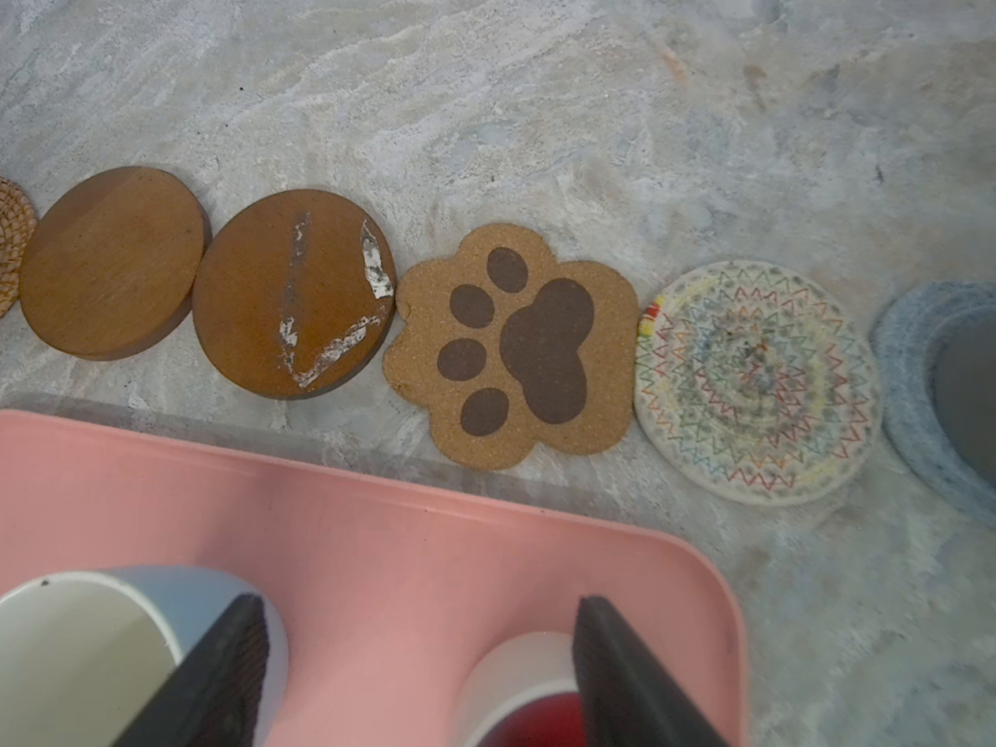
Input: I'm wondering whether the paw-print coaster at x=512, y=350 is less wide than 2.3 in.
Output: no
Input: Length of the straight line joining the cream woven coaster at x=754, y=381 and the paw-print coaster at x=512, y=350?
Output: Between the cream woven coaster at x=754, y=381 and the paw-print coaster at x=512, y=350, the distance is 11.2 cm.
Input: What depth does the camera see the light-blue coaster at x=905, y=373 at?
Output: Looking through the camera, the light-blue coaster at x=905, y=373 is about 24.0 cm away.
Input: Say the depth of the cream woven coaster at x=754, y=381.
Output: The camera is separated from the cream woven coaster at x=754, y=381 by 24.6 cm.
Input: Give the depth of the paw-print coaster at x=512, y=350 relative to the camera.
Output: The paw-print coaster at x=512, y=350 is at a depth of 26.8 cm.
